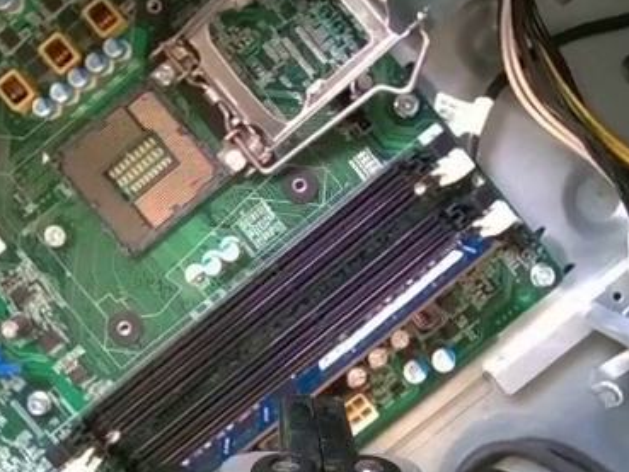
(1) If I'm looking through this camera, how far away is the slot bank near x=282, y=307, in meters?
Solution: Roughly 0.219 m from the viewpoint.
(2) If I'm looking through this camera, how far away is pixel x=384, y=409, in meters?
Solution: Roughly 0.230 m from the viewpoint.
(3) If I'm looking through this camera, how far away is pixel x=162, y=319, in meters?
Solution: Roughly 0.222 m from the viewpoint.
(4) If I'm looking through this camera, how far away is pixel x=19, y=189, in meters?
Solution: Roughly 0.214 m from the viewpoint.
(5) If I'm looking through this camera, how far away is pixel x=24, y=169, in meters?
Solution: Roughly 0.214 m from the viewpoint.
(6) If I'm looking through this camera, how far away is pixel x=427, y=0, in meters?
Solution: Roughly 0.183 m from the viewpoint.
